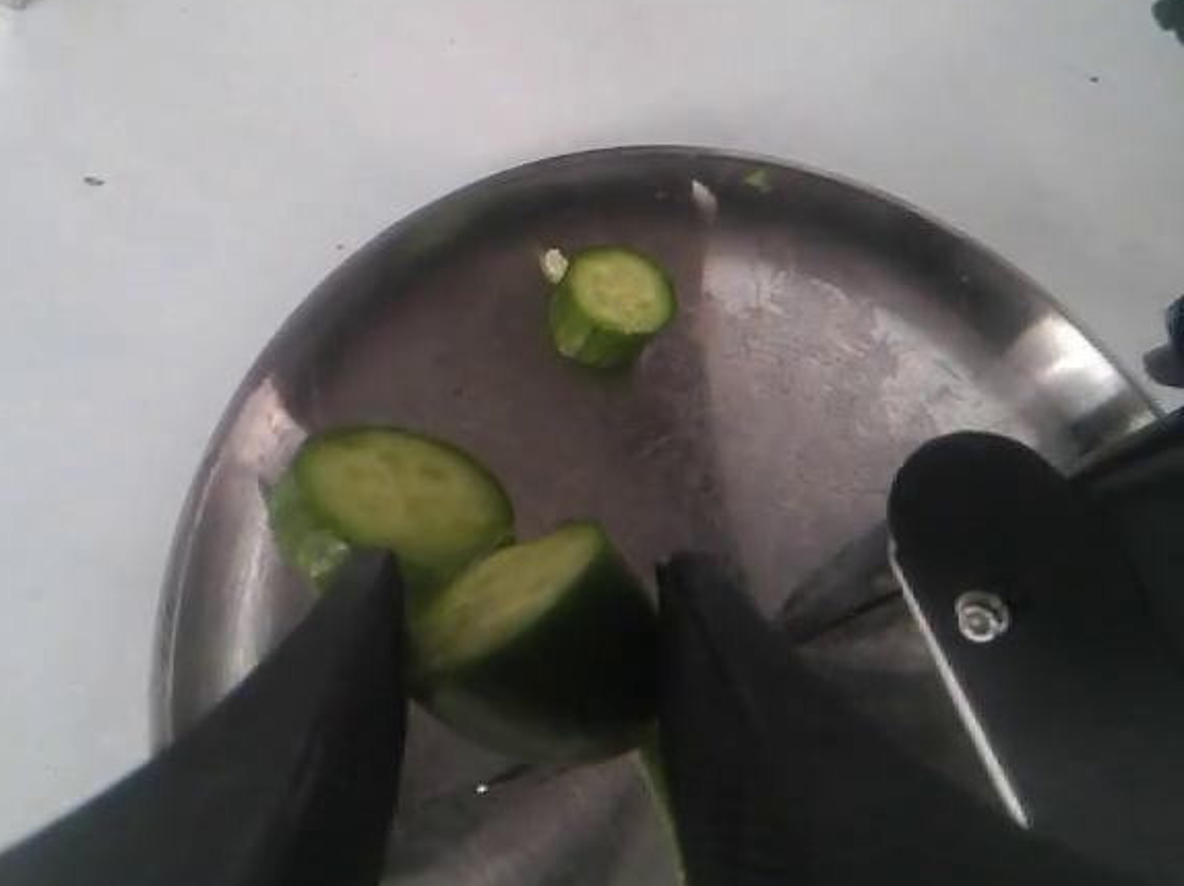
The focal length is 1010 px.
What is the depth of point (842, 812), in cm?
6.8
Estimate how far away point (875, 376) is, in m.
0.277
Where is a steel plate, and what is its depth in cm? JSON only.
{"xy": [846, 329], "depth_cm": 28.2}
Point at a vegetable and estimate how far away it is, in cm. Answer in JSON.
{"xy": [612, 302], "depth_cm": 25.5}
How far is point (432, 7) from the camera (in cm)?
30.9
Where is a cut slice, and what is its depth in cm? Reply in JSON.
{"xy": [534, 649], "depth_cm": 10.6}
